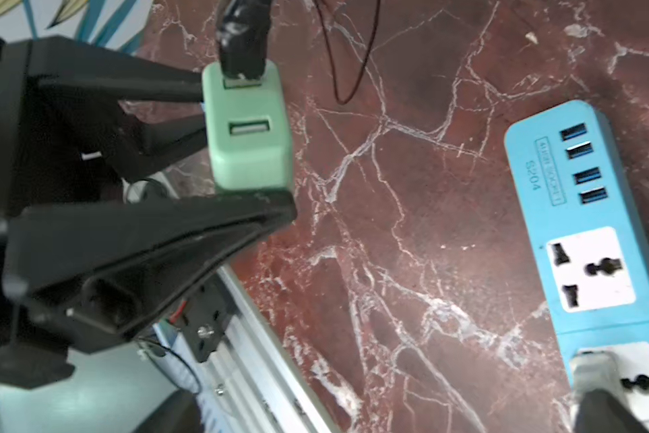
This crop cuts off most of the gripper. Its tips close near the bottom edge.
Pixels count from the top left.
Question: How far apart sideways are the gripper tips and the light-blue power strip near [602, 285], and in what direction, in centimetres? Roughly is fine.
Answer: 10 to the right

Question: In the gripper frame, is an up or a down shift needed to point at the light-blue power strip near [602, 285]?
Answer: down

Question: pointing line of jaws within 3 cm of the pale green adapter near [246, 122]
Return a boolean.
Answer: false

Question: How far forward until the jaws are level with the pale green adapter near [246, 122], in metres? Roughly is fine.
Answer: 0.07

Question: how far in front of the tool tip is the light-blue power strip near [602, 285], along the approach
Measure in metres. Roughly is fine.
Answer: 0.11

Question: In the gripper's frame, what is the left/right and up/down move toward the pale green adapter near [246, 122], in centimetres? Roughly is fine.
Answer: 5 to the left; 3 up

